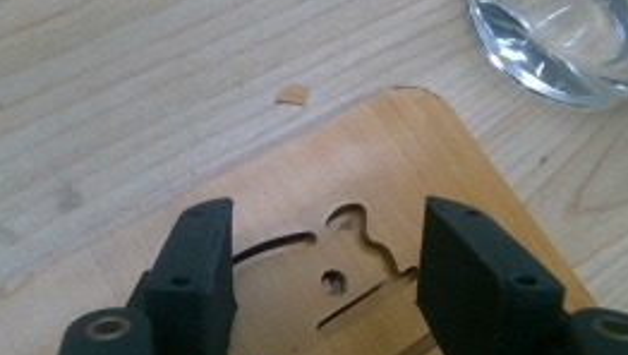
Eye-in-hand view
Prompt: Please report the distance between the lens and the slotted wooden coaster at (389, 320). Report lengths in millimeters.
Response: About 119 millimeters.

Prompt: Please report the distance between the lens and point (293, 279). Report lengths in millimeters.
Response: About 118 millimeters.

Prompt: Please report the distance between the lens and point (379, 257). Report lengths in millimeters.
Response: About 126 millimeters.

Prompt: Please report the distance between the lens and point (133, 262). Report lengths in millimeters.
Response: About 112 millimeters.

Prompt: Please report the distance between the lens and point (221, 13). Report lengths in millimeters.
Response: About 150 millimeters.

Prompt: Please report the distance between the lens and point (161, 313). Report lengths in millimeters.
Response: About 68 millimeters.

